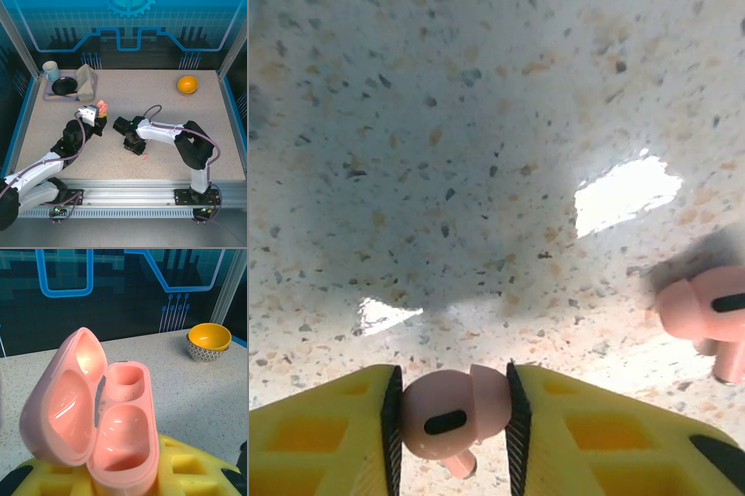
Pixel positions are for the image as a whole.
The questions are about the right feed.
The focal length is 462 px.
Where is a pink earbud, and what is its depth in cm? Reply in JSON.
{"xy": [452, 408], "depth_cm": 8.5}
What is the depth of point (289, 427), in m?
0.069
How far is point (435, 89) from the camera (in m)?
0.086
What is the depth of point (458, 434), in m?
0.085
